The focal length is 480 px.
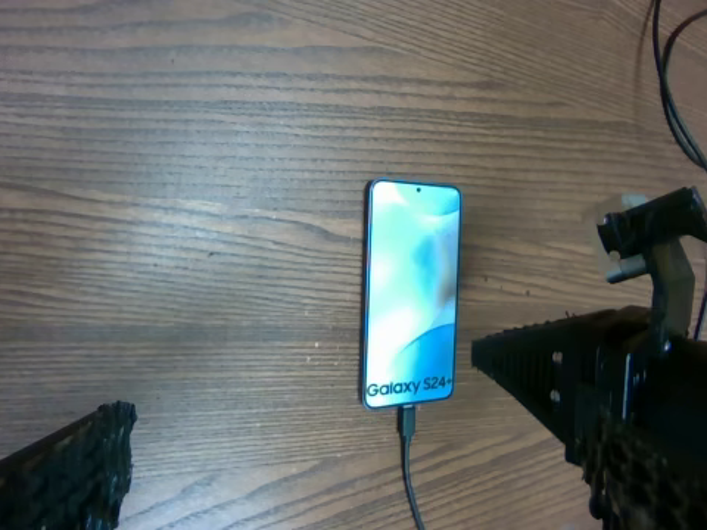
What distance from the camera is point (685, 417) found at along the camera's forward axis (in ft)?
0.670

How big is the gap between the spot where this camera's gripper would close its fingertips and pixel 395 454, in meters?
0.276

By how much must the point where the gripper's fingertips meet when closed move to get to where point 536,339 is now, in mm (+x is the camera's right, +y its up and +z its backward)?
(98, -6, -162)

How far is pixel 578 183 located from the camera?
1.365 ft

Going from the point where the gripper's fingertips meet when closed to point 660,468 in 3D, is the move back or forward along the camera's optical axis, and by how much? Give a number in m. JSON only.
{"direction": "back", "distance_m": 0.023}

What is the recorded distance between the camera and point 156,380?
27.7 centimetres

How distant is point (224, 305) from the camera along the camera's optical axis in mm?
291

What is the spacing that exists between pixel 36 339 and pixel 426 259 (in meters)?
0.240

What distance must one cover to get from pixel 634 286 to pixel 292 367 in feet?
1.140

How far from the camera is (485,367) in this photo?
0.965 ft

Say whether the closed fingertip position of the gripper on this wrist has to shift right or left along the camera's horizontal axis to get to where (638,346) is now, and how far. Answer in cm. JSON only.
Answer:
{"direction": "right", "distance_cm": 12.9}

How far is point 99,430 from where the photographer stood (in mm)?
87

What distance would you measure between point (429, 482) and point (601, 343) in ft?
0.660

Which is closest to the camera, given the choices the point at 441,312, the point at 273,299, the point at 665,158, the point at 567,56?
the point at 273,299

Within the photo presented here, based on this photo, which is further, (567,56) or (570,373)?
(567,56)

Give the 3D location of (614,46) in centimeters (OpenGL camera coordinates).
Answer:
(23.8, 19.9, -42.7)

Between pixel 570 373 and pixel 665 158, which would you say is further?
pixel 665 158

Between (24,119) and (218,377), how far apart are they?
17.2 centimetres

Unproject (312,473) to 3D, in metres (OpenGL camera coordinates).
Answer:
(-0.027, -0.140, -0.322)

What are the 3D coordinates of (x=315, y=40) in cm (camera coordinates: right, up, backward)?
(-2.4, 14.4, -30.7)

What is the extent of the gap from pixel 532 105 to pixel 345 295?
0.735ft

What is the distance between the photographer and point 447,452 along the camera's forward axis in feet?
1.213

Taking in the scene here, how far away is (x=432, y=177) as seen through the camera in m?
0.350

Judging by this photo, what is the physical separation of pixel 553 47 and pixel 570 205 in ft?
0.436

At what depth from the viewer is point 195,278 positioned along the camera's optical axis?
28.3 cm

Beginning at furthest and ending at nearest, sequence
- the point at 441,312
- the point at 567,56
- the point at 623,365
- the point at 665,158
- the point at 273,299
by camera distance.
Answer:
1. the point at 665,158
2. the point at 567,56
3. the point at 441,312
4. the point at 273,299
5. the point at 623,365

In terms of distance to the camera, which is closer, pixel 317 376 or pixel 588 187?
pixel 317 376
